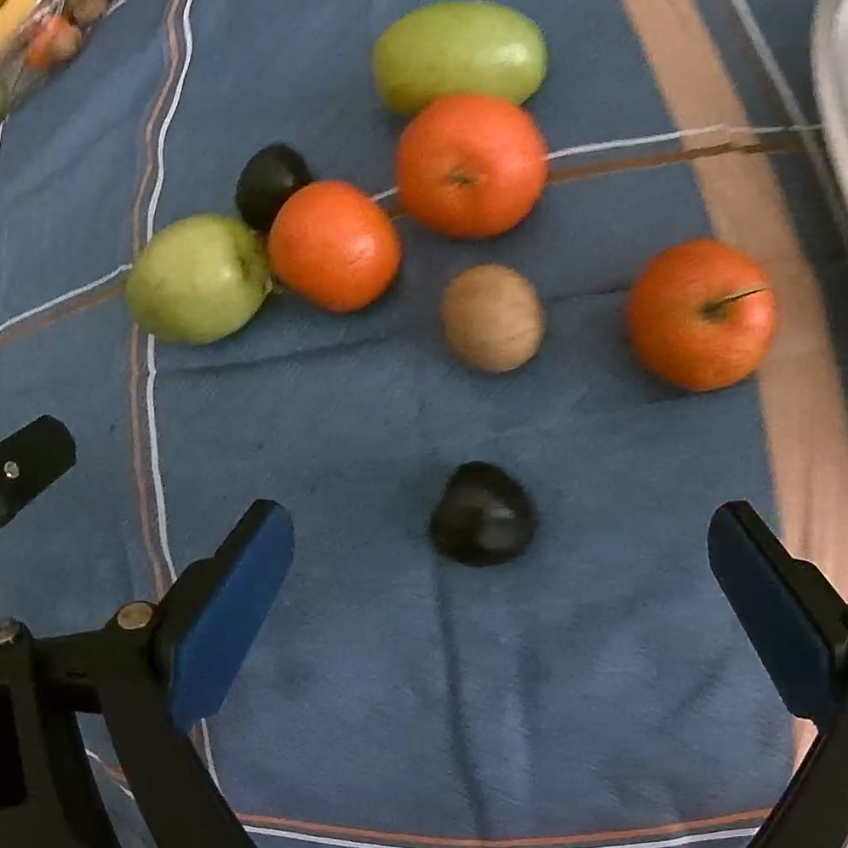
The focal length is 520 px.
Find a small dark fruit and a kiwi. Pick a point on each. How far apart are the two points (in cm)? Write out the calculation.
Small dark fruit: at (481, 512), depth ≈ 11.9 cm
Kiwi: at (492, 316), depth ≈ 12.4 cm
Offset in the image plane ≈ 4.6 cm
Depth offset = 12.4 − 11.9 = 0.5 cm
Straight-line distance = √(offset in the image plane² + depth offset²) = √(4.6² + 0.5²) = 4.6 cm
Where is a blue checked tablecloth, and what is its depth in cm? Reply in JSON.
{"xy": [585, 667], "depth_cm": 12.2}
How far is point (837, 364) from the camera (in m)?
0.126
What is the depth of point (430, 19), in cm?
12.8
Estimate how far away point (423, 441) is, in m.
0.139
